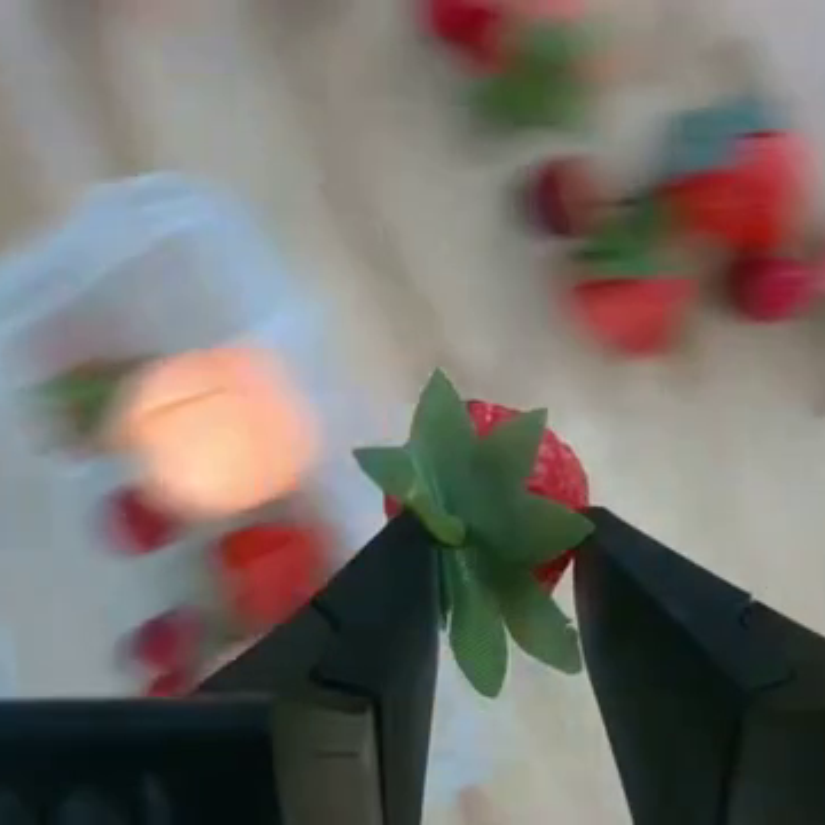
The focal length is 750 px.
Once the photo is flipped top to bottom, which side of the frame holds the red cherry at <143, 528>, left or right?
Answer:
left
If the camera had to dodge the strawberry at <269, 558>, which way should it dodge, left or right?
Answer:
right
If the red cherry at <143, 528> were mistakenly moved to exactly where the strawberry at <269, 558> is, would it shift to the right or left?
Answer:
right
